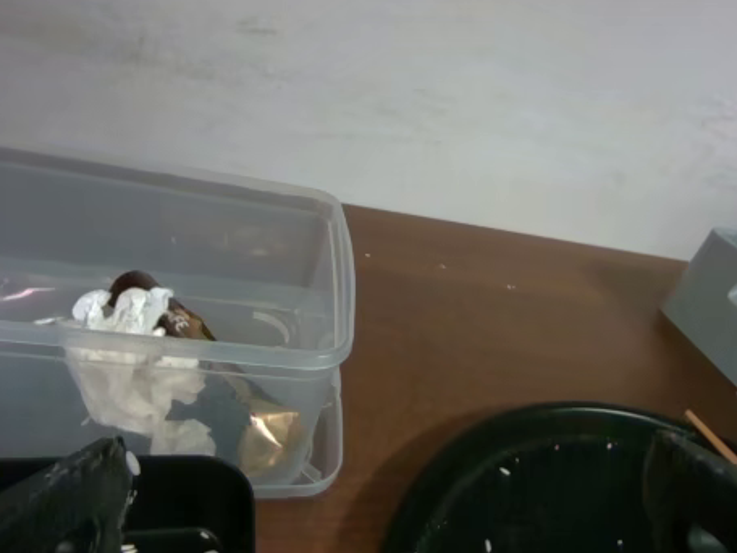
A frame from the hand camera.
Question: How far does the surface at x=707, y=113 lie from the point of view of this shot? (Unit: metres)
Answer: 0.602 m

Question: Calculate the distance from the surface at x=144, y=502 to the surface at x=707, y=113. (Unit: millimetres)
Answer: 688 mm

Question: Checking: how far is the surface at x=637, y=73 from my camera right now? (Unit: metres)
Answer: 0.571 m

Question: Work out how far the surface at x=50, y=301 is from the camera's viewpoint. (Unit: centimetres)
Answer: 37.1 cm

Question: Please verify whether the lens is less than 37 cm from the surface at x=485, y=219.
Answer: no

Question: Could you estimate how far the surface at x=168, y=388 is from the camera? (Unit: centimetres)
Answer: 22.2 cm

